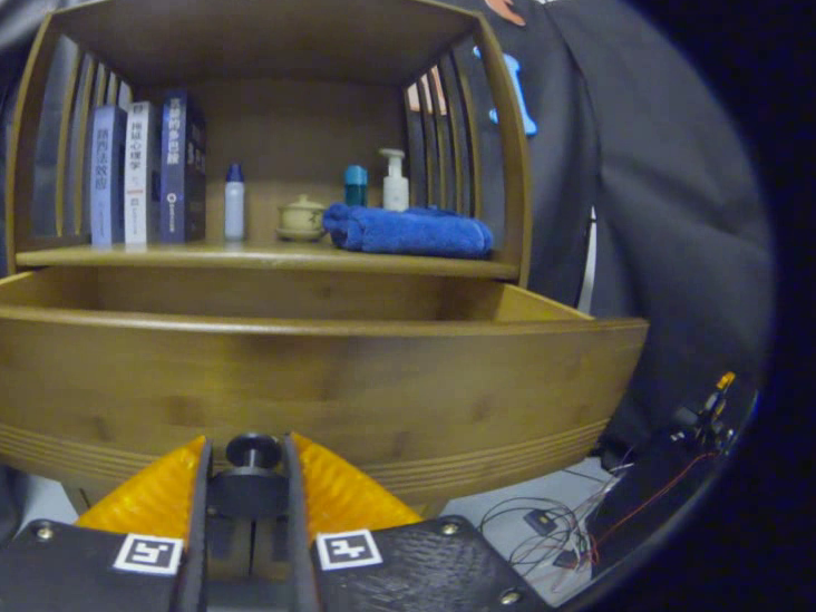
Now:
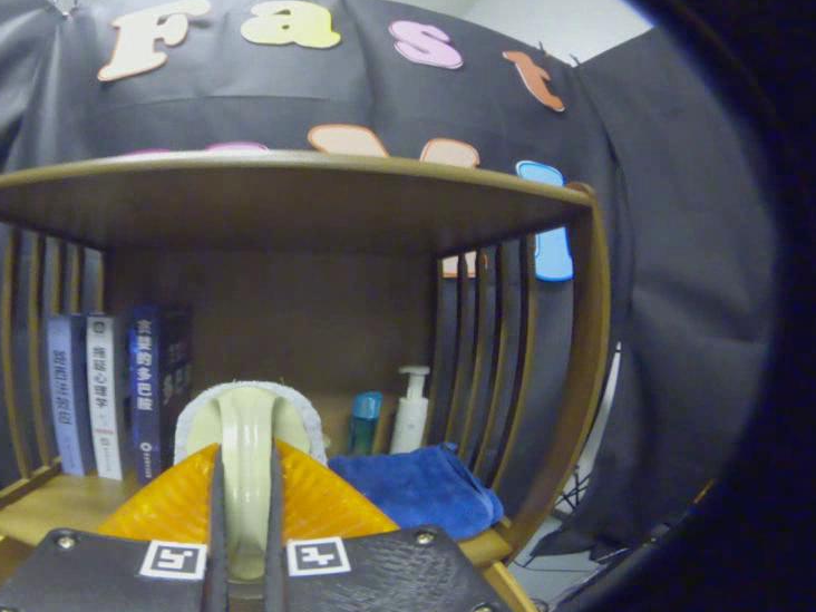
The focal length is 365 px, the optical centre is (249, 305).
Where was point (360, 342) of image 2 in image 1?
[347, 147]
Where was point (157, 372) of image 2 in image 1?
[184, 136]
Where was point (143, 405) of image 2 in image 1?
[171, 159]
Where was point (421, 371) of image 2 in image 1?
[398, 153]
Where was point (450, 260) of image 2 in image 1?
[415, 90]
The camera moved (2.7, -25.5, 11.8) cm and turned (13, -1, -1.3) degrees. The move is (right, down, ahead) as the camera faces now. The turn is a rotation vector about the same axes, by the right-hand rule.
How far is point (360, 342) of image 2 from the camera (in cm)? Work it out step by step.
Same point in image 1: (347, 147)
Lens distortion: too large to triangulate
Depth ≈ 54.5 cm
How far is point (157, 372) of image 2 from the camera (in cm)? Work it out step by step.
Same point in image 1: (184, 136)
Lens distortion: too large to triangulate
Depth ≈ 40.2 cm
